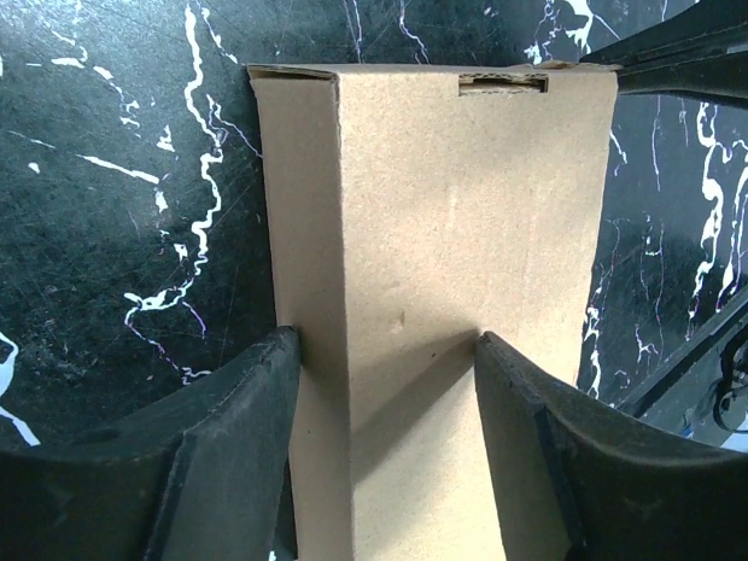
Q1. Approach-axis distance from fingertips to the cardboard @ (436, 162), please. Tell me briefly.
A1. Measured along the approach axis, the fingertips are short of the cardboard @ (436, 162) by 0.5 inches.

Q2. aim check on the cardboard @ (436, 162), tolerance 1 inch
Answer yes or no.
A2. no

